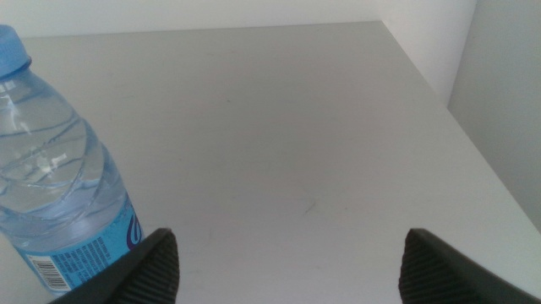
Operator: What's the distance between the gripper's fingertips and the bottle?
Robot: The fingertips are 12.4 centimeters from the bottle.
